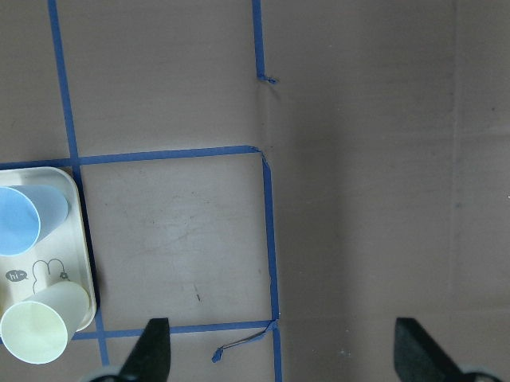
If the camera's axes are x right, y down, z forward, what are the coordinates of the off-white plastic cup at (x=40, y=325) relative to the camera, in centimeters? -27.7, 17.1, 47.1
